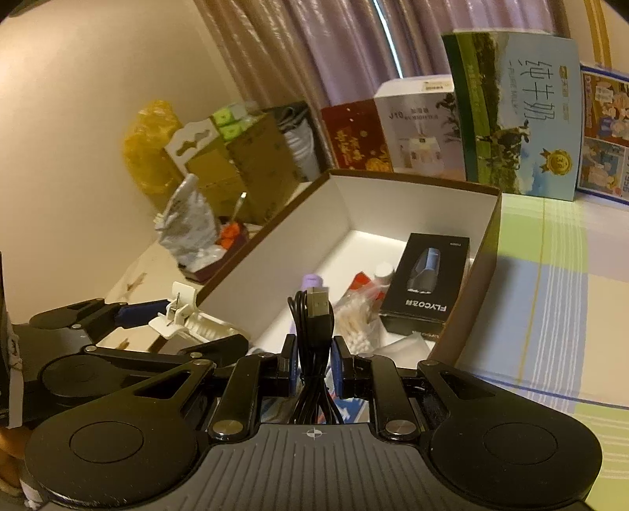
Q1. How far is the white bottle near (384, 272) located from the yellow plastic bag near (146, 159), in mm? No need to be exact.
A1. About 1345 millimeters

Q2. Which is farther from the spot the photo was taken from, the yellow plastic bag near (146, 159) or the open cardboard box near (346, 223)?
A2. The yellow plastic bag

